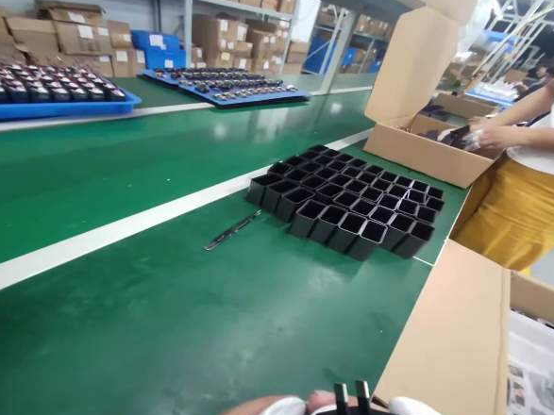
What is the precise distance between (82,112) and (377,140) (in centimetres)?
71.6

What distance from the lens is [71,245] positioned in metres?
0.35

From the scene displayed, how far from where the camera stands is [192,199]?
47.6cm

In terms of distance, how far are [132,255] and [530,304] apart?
29.34 inches

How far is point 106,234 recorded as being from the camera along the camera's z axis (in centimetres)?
37.2

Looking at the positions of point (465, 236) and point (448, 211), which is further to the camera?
point (465, 236)

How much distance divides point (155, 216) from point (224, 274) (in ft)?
0.51

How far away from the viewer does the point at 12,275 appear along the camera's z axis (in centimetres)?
30.4

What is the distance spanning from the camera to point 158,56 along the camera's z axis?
2.99 meters

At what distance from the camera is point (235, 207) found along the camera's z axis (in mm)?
474

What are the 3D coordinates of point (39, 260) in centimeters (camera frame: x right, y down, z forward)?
(-26.4, 7.9, 32.5)

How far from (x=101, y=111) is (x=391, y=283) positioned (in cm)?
76.8

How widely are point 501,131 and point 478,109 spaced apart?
103.6 cm

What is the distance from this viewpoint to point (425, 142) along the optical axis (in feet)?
2.47

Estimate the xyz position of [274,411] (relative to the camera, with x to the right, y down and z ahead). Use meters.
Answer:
(-0.001, 0.139, 0.144)

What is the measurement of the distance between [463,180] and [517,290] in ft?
1.14

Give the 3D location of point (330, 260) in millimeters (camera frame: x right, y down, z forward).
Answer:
(75, 100, 415)

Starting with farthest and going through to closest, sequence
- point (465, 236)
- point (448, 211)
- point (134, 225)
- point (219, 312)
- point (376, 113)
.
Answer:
point (465, 236) → point (376, 113) → point (448, 211) → point (134, 225) → point (219, 312)

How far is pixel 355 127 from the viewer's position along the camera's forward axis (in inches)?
75.99

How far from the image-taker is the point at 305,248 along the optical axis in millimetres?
427

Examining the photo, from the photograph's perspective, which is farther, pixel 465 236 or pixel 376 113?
pixel 465 236

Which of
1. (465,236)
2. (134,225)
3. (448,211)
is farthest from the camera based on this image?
(465,236)

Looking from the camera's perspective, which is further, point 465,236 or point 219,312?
point 465,236
